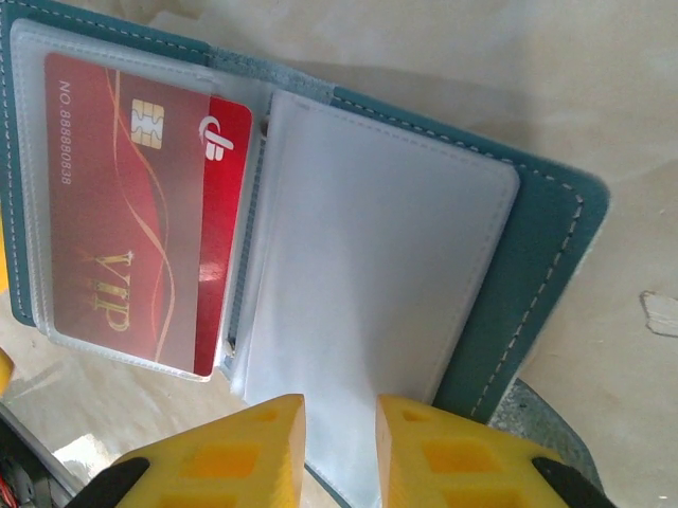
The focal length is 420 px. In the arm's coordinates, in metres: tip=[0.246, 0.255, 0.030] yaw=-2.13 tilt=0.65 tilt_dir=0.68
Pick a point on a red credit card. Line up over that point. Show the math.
Red credit card: pixel (149, 153)
Where the gripper would land: (359, 400)
Error right in the image ~ -0.056 m
Error up in the image ~ 0.057 m
Image right, in the arm's axes = (cos(yaw), sin(yaw)) = (cos(-2.13), sin(-2.13)) = (-0.531, -0.848)
Image up, in the arm's axes = (-sin(yaw), cos(yaw)) = (0.848, -0.531)
Move = error right * image right + error up * image up = -0.056 * (-0.531, -0.848) + 0.057 * (0.848, -0.531) = (0.078, 0.017) m
Goal = tip + move = (0.246, 0.255) + (0.078, 0.017) = (0.324, 0.272) m
Distance to move = sqrt(0.078**2 + 0.017**2) = 0.080 m
Lined up before moving (within 0.02 m)? 0.080 >= 0.02, so no
